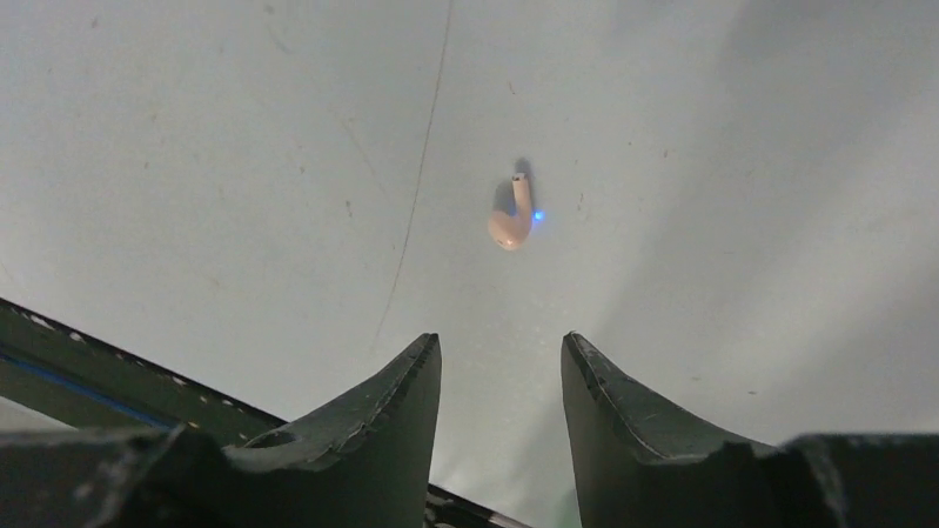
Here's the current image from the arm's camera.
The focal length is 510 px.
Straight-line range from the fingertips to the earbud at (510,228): 7.5 centimeters.
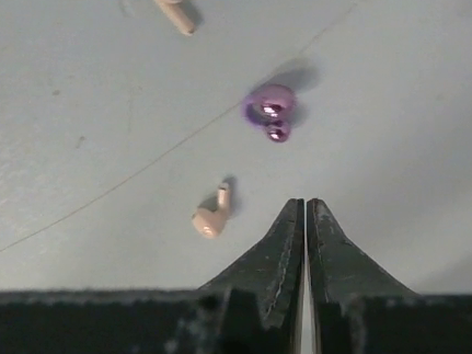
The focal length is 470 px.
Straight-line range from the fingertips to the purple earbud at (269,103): 8.4 centimeters.
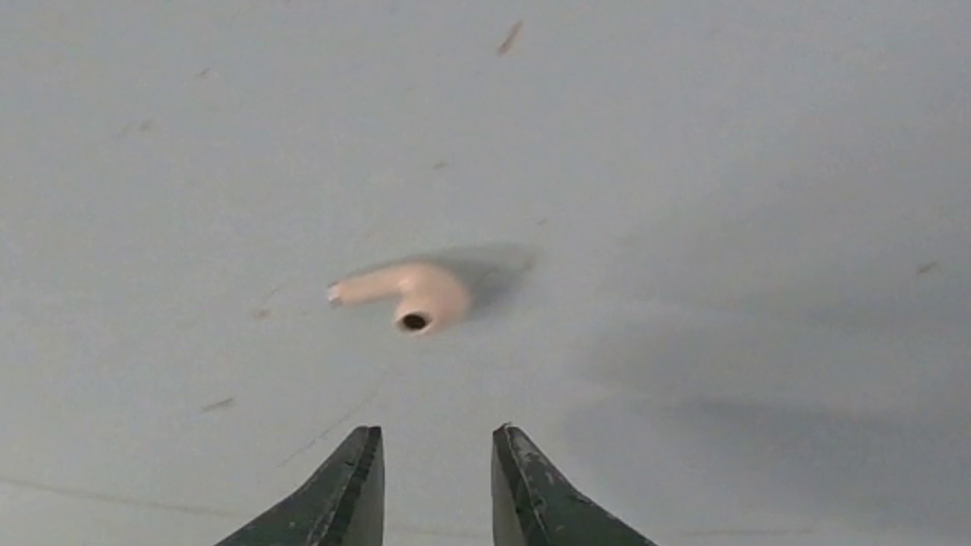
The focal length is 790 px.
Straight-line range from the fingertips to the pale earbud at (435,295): 4.8 centimeters.
